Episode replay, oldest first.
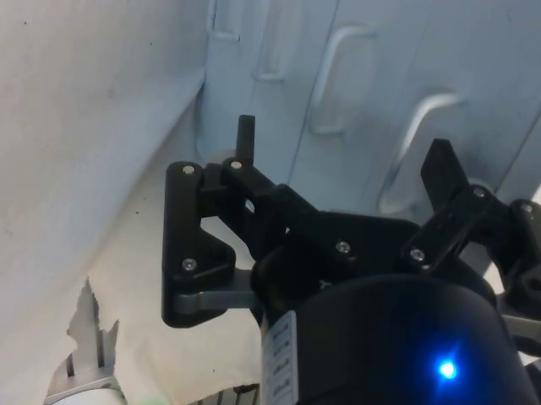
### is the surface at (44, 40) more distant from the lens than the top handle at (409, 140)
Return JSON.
{"value": true}

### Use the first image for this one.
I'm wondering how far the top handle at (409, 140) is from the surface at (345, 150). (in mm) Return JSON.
{"value_mm": 70}

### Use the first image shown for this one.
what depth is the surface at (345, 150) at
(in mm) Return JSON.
{"value_mm": 322}

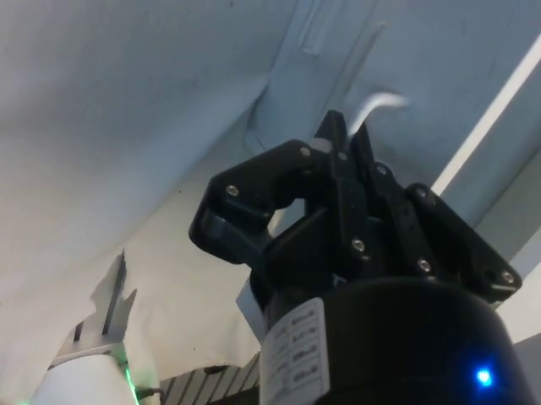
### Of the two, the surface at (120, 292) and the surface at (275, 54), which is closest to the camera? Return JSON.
{"value": "surface at (275, 54)"}

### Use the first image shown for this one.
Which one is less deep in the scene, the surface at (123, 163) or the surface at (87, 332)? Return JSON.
{"value": "surface at (123, 163)"}

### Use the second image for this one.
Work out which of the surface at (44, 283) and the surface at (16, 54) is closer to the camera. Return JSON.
{"value": "surface at (16, 54)"}

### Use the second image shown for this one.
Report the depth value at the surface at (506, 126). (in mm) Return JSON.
{"value_mm": 352}

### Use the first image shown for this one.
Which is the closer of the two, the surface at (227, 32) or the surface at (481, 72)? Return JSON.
{"value": "surface at (481, 72)"}

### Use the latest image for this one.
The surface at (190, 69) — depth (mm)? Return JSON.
{"value_mm": 514}

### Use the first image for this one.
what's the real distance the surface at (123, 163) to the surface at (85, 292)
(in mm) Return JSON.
{"value_mm": 184}

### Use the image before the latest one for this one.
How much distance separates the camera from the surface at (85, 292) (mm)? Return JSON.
{"value_mm": 600}

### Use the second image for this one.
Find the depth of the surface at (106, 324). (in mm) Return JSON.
{"value_mm": 736}

